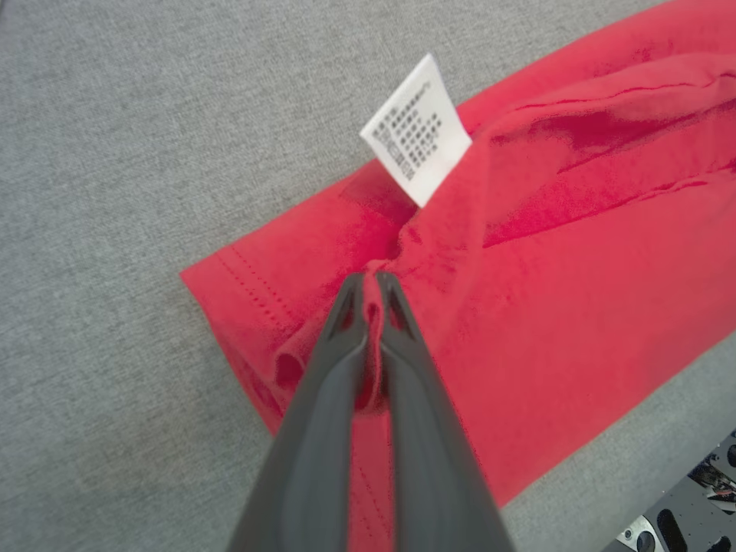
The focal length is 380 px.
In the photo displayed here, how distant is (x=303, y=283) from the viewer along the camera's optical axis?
12.5 cm

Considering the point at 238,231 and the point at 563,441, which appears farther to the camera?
the point at 563,441

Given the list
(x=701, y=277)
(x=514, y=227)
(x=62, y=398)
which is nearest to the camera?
(x=62, y=398)

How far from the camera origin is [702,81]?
14.3cm

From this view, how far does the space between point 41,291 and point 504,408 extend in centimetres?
16.6

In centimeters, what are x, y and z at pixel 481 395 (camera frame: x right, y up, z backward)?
(4.3, -4.5, -14.2)

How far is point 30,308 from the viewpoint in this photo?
0.368ft

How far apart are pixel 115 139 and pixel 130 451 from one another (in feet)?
0.340

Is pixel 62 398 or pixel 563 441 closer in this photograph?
pixel 62 398

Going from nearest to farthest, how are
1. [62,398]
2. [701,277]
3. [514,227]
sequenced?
[62,398], [514,227], [701,277]

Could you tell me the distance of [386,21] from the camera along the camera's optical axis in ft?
0.486

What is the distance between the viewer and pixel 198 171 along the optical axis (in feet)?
0.416

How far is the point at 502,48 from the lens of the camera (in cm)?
15.8

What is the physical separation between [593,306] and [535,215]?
0.148 ft

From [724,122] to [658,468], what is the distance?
0.172m

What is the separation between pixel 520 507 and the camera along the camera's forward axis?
0.152 m

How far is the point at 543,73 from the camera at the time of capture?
0.148 meters

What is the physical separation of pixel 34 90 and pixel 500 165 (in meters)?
0.163

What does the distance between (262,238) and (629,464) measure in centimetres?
18.8

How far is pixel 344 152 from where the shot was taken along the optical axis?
0.138 meters

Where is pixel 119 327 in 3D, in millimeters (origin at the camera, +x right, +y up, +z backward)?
(-80, -17, -117)

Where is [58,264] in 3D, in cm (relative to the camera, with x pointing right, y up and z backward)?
(-9.9, 0.4, -11.5)
